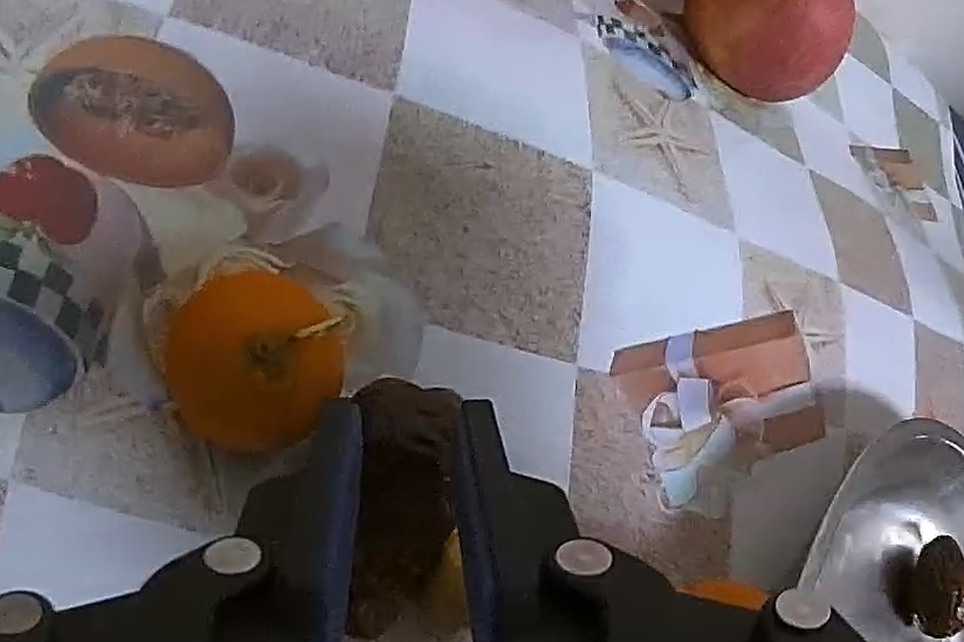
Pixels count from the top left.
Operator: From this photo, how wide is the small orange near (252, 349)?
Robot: 34 mm.
